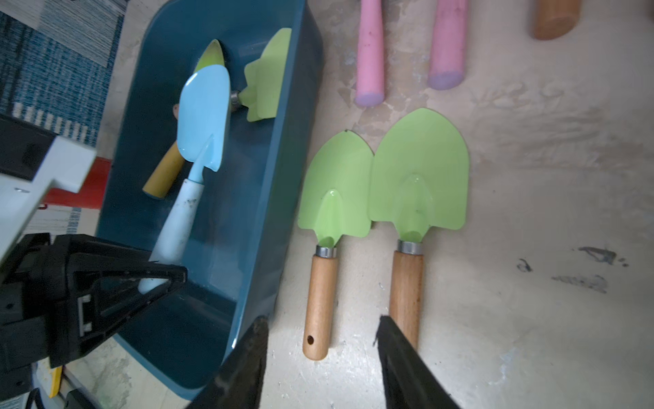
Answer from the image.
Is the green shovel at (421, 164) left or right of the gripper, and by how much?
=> 8.0 cm to the right, roughly.
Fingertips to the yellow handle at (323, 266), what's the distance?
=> About 9.9 cm from the yellow handle at (323, 266).
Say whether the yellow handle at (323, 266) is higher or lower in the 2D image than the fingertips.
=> The yellow handle at (323, 266) is higher in the 2D image.
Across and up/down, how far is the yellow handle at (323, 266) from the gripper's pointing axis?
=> Move 0.1 cm to the left and 4.4 cm down.
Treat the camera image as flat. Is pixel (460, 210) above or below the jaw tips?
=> Pixel (460, 210) appears above the jaw tips in the camera image.
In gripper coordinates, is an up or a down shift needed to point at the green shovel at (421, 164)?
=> In gripper coordinates, pointing straight at the green shovel at (421, 164) requires the gripper to move up.
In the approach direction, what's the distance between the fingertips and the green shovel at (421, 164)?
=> Looks like 12.3 cm.
